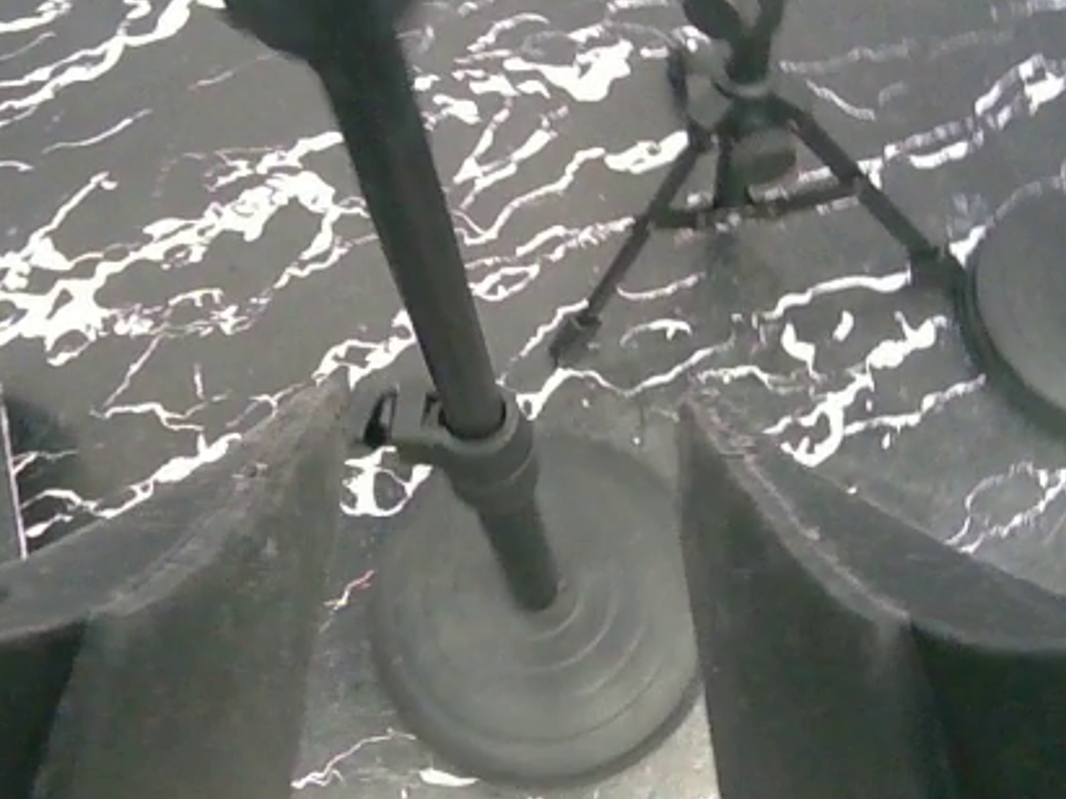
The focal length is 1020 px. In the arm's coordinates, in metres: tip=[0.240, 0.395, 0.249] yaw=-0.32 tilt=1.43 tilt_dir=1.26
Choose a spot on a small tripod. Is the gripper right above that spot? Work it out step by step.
Small tripod: at (750, 138)
Where the gripper would land: (579, 696)
Error right in the image ≈ 0.067 m
Error up in the image ≈ 0.156 m
Image right, in the arm's axes = (cos(yaw), sin(yaw)) = (cos(-0.32), sin(-0.32)) = (0.949, -0.315)
Image up, in the arm's axes = (-sin(yaw), cos(yaw)) = (0.315, 0.949)
Move = error right · image right + error up · image up = 0.067 · (0.949, -0.315) + 0.156 · (0.315, 0.949) = (0.113, 0.127) m
Target = tip + move = (0.240, 0.395) + (0.113, 0.127) = (0.353, 0.522) m
Length of the move = √(0.113² + 0.127²) = 0.170 m
Lined up (within 0.02 m)? 0.170 ≥ 0.02, so no
